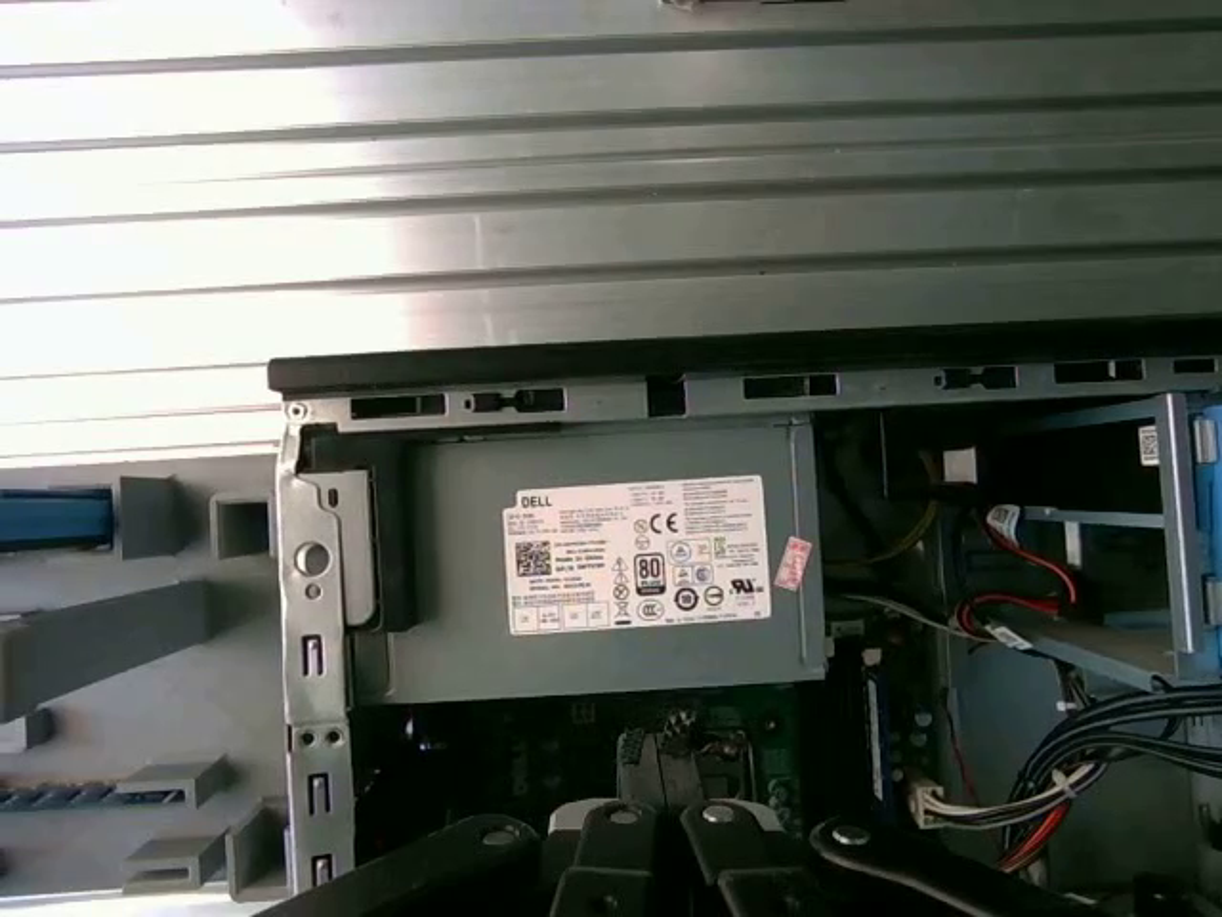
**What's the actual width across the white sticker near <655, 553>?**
4.1cm

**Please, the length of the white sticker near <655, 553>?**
7.6cm

